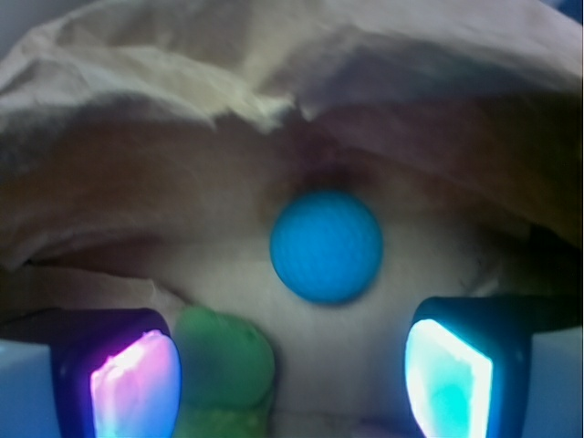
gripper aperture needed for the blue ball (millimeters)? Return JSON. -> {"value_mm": 39}
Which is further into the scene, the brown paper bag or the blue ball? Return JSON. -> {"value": "blue ball"}
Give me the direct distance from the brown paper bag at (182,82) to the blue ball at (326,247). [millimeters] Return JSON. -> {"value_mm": 65}
